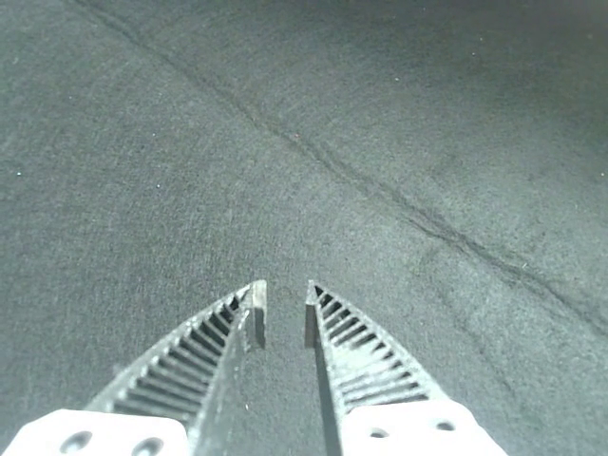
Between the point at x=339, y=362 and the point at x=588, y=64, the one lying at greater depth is the point at x=588, y=64.
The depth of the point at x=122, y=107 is 244 millimetres.
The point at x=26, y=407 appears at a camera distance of 161 millimetres.
